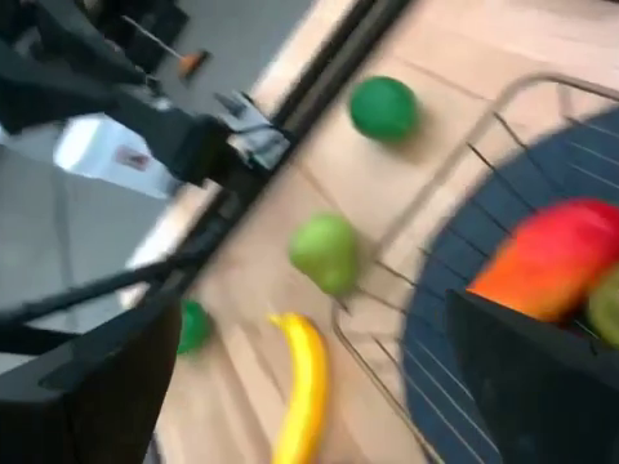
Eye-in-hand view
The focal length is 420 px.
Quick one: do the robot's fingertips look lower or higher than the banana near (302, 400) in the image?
Higher
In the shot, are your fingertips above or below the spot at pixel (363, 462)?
Above
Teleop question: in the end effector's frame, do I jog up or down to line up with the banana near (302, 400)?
Down
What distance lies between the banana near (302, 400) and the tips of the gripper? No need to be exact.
About 34 cm
